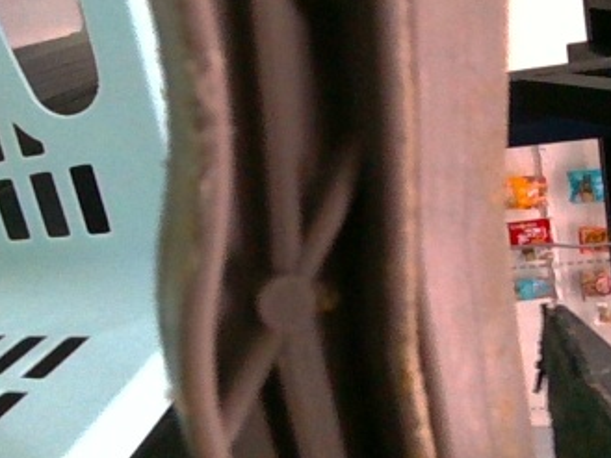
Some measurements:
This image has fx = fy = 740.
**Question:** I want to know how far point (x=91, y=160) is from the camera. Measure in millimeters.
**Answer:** 250 millimeters

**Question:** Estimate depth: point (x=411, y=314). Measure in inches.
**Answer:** 2.8 inches

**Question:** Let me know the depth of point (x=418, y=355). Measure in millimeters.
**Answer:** 71 millimeters

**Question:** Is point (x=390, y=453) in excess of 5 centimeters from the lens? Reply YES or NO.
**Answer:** YES

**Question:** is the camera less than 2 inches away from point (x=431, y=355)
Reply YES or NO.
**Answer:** NO

